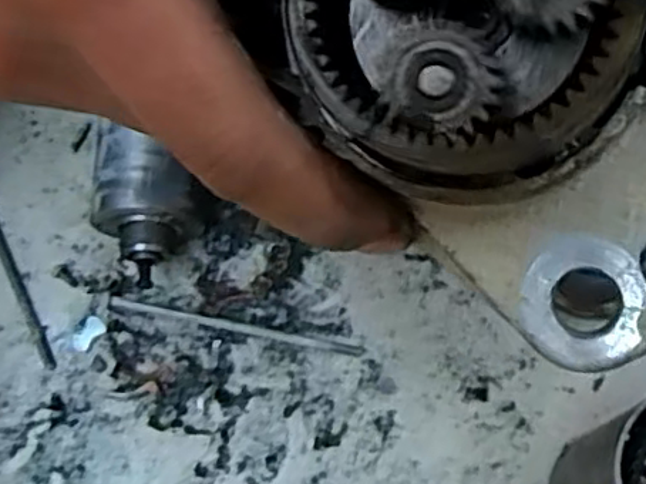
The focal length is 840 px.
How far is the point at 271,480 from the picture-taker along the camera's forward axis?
0.384m

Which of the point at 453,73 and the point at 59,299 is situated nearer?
the point at 453,73

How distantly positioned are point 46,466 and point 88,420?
2.6cm

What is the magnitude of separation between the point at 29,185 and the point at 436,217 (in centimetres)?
31.7

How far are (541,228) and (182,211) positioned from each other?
0.815 ft

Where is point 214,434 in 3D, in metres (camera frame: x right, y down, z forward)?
(-0.050, 0.089, 0.390)

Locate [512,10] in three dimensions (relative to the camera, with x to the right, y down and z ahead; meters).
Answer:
(0.031, -0.038, 0.135)

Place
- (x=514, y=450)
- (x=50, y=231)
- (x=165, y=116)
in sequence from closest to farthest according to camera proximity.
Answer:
(x=165, y=116) < (x=514, y=450) < (x=50, y=231)

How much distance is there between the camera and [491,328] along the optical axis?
40.2 cm

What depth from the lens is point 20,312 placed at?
1.344 ft

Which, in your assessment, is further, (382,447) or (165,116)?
(382,447)

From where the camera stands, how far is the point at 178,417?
0.393m

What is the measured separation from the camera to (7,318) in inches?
16.13

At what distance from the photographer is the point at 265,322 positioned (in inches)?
15.95

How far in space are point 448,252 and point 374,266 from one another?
0.820ft

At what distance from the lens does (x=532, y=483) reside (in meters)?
0.379

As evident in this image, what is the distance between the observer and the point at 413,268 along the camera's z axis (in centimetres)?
41.2

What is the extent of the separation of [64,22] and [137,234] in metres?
0.261

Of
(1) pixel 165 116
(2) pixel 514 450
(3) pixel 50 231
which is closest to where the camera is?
(1) pixel 165 116

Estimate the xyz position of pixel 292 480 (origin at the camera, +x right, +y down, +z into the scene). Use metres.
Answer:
(-0.014, 0.108, 0.383)

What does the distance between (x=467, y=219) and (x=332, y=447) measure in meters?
0.247

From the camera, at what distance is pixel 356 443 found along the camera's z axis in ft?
1.271
